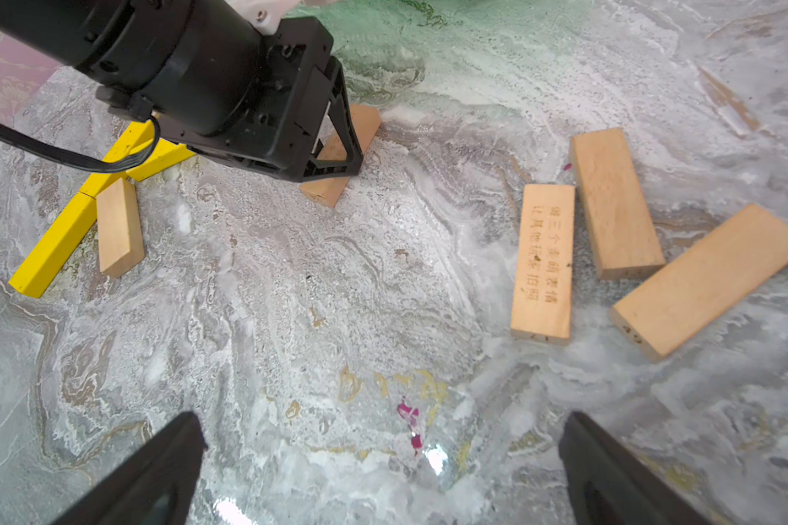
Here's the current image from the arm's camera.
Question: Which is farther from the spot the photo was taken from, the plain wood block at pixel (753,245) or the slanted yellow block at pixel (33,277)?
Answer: slanted yellow block

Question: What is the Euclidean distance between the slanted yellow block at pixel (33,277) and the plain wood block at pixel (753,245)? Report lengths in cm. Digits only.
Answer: 47.9

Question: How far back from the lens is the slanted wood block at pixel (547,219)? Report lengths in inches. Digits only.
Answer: 7.5

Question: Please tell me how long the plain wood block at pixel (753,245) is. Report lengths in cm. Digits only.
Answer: 7.7

